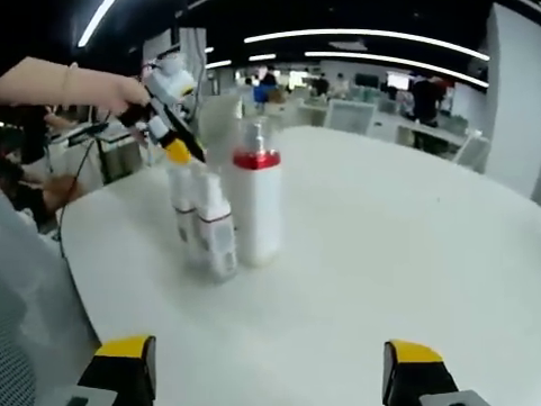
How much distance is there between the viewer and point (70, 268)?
0.246 m

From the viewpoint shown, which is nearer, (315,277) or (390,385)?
(390,385)

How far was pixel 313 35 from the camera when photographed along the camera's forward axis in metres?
4.037

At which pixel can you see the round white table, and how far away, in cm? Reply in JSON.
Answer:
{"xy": [360, 289], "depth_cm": 23.1}

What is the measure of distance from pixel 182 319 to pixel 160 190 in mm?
344

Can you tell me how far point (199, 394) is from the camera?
0.426 ft

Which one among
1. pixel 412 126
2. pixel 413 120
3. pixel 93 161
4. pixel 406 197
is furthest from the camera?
pixel 413 120

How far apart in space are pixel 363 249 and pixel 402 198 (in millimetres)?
223

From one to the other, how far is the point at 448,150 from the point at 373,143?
226.5 centimetres

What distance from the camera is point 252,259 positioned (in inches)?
10.06

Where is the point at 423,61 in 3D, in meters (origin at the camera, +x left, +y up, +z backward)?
(-3.377, 3.262, -3.745)

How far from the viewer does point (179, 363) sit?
0.152m

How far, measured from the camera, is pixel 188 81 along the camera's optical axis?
32.9 centimetres

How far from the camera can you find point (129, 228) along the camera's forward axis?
1.105 ft

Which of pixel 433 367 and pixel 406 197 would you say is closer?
pixel 433 367

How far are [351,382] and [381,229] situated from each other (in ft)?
0.804

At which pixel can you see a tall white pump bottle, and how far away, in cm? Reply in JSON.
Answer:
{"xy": [257, 205], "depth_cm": 22.5}

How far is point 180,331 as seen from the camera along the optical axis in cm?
18.3

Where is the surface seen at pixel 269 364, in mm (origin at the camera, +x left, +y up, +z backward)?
(0, -129, -158)
